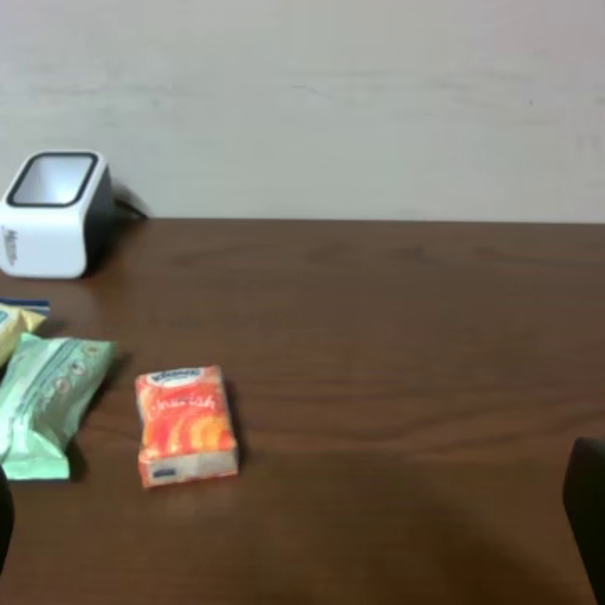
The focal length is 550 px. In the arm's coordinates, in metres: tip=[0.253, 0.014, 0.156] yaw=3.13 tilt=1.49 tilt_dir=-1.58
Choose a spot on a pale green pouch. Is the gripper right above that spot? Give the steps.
Pale green pouch: at (27, 426)
Going straight down, the gripper lands: below the picture
Error right in the picture ≈ -0.136 m
Error up in the picture ≈ 0.154 m
Picture right, in the arm's axes = (cos(yaw), sin(yaw)) = (cos(3.13), sin(3.13)) = (-1.000, 0.012)
Picture up, in the arm's axes = (-sin(yaw), cos(yaw)) = (-0.012, -1.000)
Move = error right × picture right + error up × picture up = -0.136 × (-1.000, 0.012) + 0.154 × (-0.012, -1.000) = (0.134, -0.156) m
Target = tip + move = (0.253, 0.014) + (0.134, -0.156) = (0.387, -0.142) m
Length of the move = √(0.134² + (-0.156)²) = 0.206 m
Lined up (within 0.02 m)? 0.206 ≥ 0.02, so no
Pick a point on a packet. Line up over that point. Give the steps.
Packet: at (187, 439)
Going straight down, the gripper lands: below the picture
Error right in the picture ≈ -0.050 m
Error up in the picture ≈ 0.150 m
Picture right, in the arm's axes = (cos(yaw), sin(yaw)) = (cos(3.13), sin(3.13)) = (-1.000, 0.012)
Picture up, in the arm's axes = (-sin(yaw), cos(yaw)) = (-0.012, -1.000)
Move = error right × picture right + error up × picture up = -0.050 × (-1.000, 0.012) + 0.150 × (-0.012, -1.000) = (0.048, -0.151) m
Target = tip + move = (0.253, 0.014) + (0.048, -0.151) = (0.301, -0.137) m
Length of the move = √(0.048² + (-0.151)²) = 0.158 m
Lined up before moving (within 0.02 m)? 0.158 ≥ 0.02, so no
